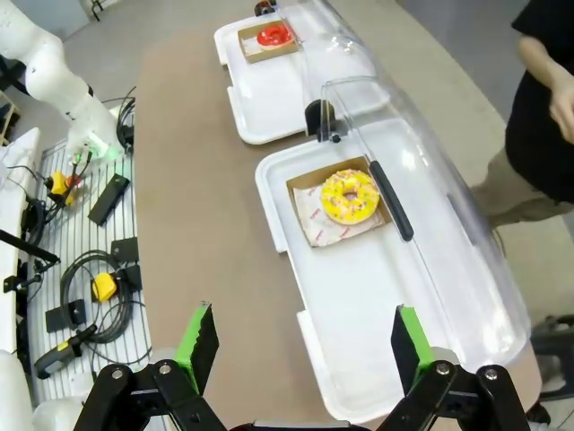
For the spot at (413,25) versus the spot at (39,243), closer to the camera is the spot at (39,243).
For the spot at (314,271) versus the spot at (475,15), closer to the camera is the spot at (314,271).
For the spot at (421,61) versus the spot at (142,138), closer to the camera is the spot at (142,138).
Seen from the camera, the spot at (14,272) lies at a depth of 695 mm.
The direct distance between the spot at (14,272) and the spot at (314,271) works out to 857 mm.
